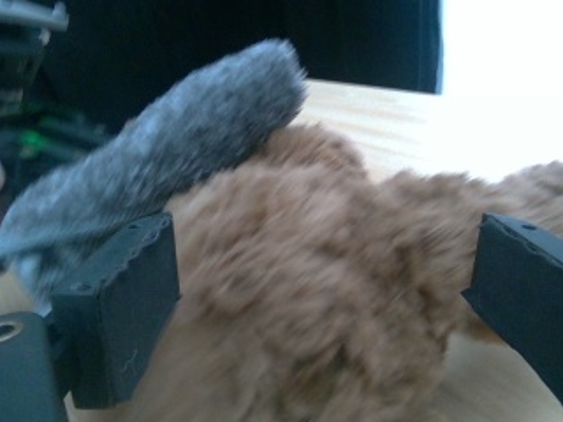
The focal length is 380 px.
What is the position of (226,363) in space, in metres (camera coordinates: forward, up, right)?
(0.097, -0.038, -0.014)

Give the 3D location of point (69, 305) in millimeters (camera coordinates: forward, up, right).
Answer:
(62, -15, -34)

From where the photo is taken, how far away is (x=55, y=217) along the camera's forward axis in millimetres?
157

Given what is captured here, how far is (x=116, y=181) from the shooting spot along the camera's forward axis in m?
0.158

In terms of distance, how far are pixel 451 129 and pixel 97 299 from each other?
16.94 inches

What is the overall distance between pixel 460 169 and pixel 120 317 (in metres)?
0.340

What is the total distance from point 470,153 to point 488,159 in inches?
0.72

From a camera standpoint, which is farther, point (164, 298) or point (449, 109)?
point (449, 109)

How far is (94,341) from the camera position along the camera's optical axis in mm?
63

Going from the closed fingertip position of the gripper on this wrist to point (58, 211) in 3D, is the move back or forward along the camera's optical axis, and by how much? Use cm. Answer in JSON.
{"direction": "forward", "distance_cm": 4.5}

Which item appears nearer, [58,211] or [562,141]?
[58,211]

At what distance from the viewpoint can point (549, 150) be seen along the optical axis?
0.343 metres

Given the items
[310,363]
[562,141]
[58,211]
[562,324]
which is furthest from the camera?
[562,141]

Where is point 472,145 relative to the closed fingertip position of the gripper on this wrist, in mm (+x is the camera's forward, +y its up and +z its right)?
(267, 73, 181)

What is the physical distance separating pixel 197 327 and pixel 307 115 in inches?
18.61

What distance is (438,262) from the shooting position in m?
0.124

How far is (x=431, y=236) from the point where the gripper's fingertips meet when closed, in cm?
4.2

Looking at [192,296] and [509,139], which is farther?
[509,139]

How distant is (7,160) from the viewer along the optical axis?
0.203m

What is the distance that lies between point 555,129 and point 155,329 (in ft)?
1.423

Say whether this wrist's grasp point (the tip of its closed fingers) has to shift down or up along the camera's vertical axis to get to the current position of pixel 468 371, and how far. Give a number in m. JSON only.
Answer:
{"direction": "down", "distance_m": 0.074}

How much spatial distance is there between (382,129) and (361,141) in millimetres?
38

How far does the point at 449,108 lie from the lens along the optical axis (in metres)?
0.464

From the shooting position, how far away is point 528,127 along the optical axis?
15.23 inches

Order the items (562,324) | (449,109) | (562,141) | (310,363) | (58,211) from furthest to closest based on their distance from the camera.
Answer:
1. (449,109)
2. (562,141)
3. (58,211)
4. (310,363)
5. (562,324)

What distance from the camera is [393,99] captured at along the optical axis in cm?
52.7

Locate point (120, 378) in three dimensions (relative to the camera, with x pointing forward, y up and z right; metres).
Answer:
(0.067, -0.029, -0.028)
